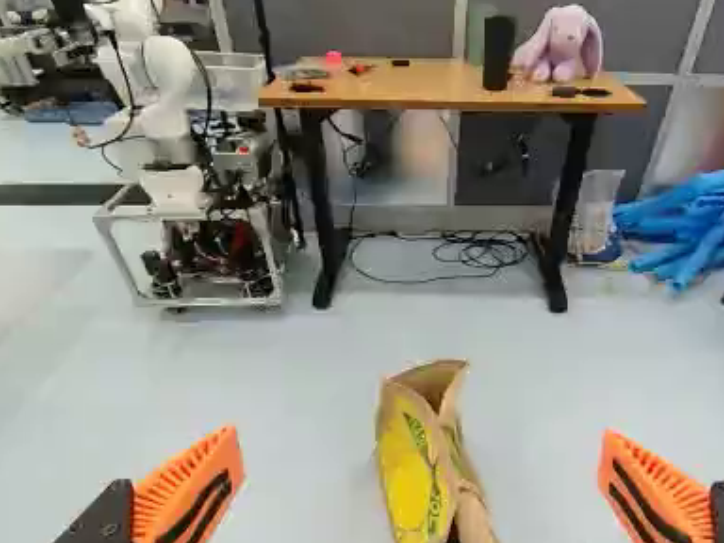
Of the spot at pixel (x=498, y=417) and the purple plush rabbit at (x=562, y=44), the more distant from the viewpoint is the purple plush rabbit at (x=562, y=44).
Of the spot at pixel (x=344, y=315) and the dark cylinder at (x=496, y=55), the more distant from the viewpoint is the spot at pixel (x=344, y=315).
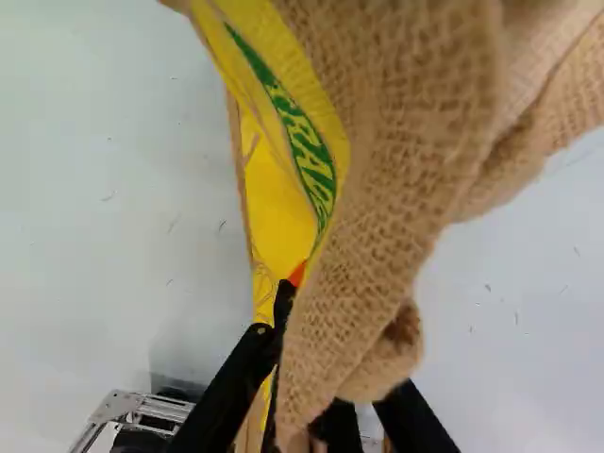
Of the spot at pixel (x=177, y=347) and the spot at pixel (x=85, y=134), the more distant from the viewpoint is the spot at pixel (x=177, y=347).
Of the spot at pixel (x=465, y=308) and the spot at pixel (x=424, y=403), the more distant from the viewpoint is the spot at pixel (x=465, y=308).
